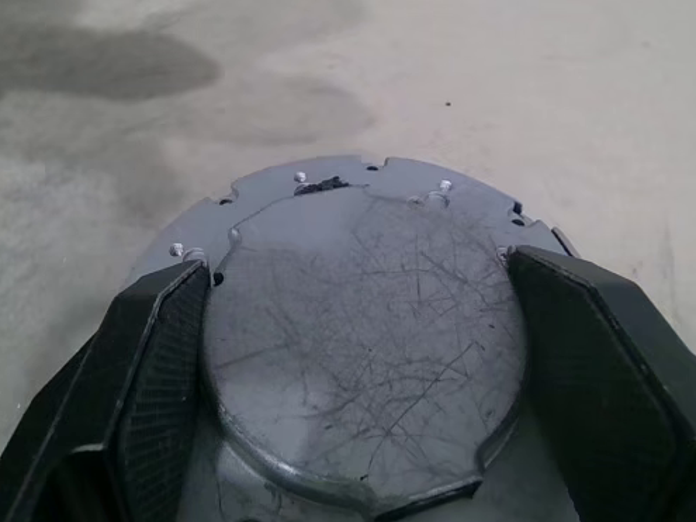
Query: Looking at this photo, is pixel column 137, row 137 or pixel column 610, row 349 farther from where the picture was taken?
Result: Pixel column 137, row 137, by depth.
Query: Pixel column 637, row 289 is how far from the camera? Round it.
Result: Pixel column 637, row 289 sits about 0.08 m away.
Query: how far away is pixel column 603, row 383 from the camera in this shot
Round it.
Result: I'd say 0.07 m.
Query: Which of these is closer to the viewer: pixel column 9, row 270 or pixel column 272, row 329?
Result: Closer: pixel column 272, row 329
